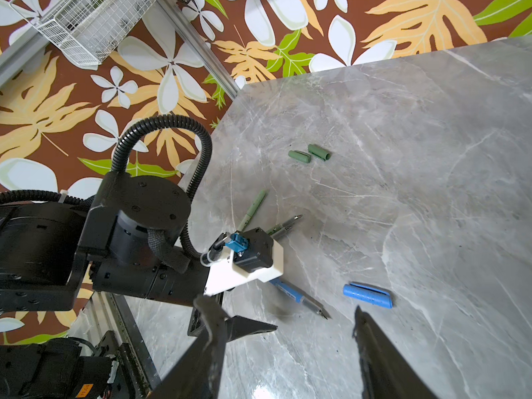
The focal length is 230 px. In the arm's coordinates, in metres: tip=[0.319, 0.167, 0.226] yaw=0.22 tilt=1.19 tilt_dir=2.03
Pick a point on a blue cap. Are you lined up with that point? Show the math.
Blue cap: at (368, 294)
Going straight down, the gripper lands at: (388, 359)
Offset right in the image ≈ -0.005 m
Offset up in the image ≈ 0.061 m
Image right, in the arm's axes = (cos(yaw), sin(yaw)) = (cos(0.22), sin(0.22)) = (0.976, 0.218)
Image up, in the arm's axes = (-sin(yaw), cos(yaw)) = (-0.218, 0.976)
Move = offset right * image right + offset up * image up = -0.005 * (0.976, 0.218) + 0.061 * (-0.218, 0.976) = (-0.018, 0.058) m
Target = tip + move = (0.319, 0.167) + (-0.018, 0.058) = (0.301, 0.225) m
Distance to move = sqrt((-0.018)^2 + 0.058^2) = 0.061 m
Lined up (within 0.02 m)? 0.061 >= 0.02, so no
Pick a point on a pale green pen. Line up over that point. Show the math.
Pale green pen: at (254, 209)
Going straight down, the gripper lands at: (388, 359)
Offset right in the image ≈ -0.192 m
Offset up in the image ≈ 0.245 m
Image right, in the arm's axes = (cos(yaw), sin(yaw)) = (cos(0.22), sin(0.22)) = (0.976, 0.218)
Image up, in the arm's axes = (-sin(yaw), cos(yaw)) = (-0.218, 0.976)
Move = offset right * image right + offset up * image up = -0.192 * (0.976, 0.218) + 0.245 * (-0.218, 0.976) = (-0.241, 0.197) m
Target = tip + move = (0.319, 0.167) + (-0.241, 0.197) = (0.078, 0.364) m
Distance to move = sqrt((-0.241)^2 + 0.197^2) = 0.311 m
Lined up before moving (within 0.02 m)? 0.311 >= 0.02, so no
